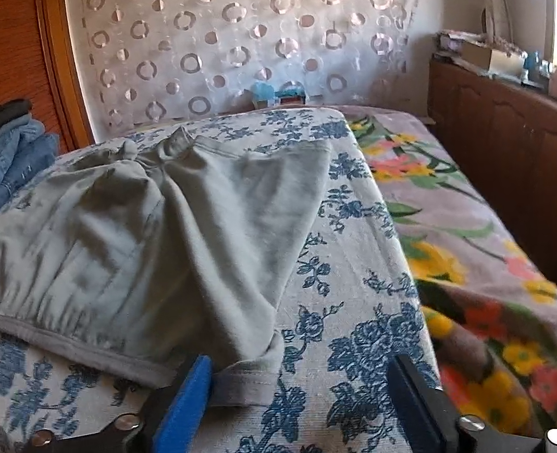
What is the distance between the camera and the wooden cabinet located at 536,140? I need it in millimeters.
Around 972 millimeters.

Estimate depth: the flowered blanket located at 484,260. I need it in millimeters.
Around 575 millimeters.

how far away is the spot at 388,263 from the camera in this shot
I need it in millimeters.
Around 194 millimeters.

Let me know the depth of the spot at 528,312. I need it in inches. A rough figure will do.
Around 17 inches.

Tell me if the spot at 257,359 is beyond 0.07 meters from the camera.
Yes.

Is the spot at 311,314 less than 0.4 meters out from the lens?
Yes.

